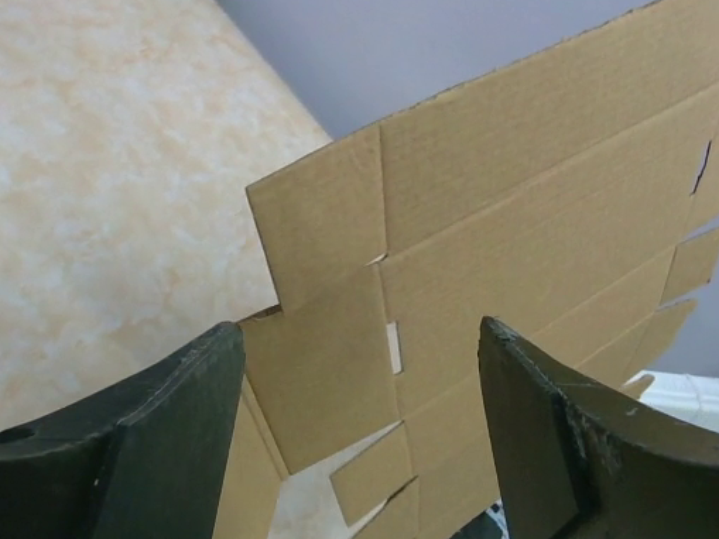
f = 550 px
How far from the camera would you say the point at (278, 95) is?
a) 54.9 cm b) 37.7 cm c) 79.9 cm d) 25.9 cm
c

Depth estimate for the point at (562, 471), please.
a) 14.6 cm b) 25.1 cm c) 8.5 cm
c

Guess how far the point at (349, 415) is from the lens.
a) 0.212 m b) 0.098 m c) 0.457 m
a

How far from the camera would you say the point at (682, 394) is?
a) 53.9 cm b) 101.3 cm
a

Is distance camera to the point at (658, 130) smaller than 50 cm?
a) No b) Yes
b

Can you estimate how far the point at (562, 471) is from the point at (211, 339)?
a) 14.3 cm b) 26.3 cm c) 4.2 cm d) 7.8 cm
d

